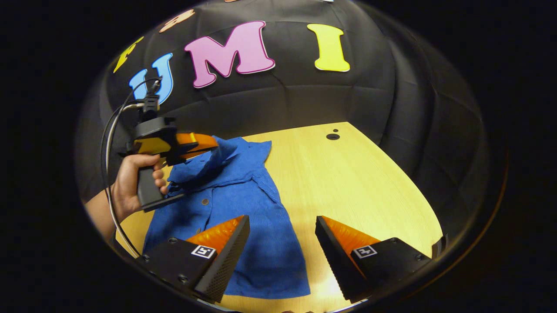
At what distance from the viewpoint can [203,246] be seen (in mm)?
67

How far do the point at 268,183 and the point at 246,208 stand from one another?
0.311 ft

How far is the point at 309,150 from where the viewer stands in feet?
1.536

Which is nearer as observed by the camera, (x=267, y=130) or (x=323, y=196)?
(x=323, y=196)

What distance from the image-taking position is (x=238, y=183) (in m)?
0.372

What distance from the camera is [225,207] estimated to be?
29.9 centimetres

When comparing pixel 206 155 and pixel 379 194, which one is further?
pixel 206 155

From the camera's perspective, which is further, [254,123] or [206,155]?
[254,123]

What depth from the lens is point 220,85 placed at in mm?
464

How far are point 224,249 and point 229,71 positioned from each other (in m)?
0.605

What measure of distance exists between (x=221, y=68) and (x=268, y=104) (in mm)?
279

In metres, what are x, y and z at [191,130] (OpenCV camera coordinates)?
(-0.458, -0.173, 0.605)

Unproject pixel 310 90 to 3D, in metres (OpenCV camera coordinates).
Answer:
(0.129, -0.328, 0.506)

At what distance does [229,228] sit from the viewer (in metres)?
0.111

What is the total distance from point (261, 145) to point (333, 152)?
26.0cm

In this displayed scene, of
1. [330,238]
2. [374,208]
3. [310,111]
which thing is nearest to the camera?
[330,238]

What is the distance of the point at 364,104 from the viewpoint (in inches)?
21.45

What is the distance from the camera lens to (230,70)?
0.418m

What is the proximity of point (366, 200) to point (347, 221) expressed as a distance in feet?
0.255

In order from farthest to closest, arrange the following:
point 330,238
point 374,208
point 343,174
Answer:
1. point 343,174
2. point 374,208
3. point 330,238

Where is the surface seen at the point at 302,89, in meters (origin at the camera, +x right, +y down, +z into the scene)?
(0.094, -0.330, 0.501)

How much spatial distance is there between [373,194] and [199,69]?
30.41 inches

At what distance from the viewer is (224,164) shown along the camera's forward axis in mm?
452
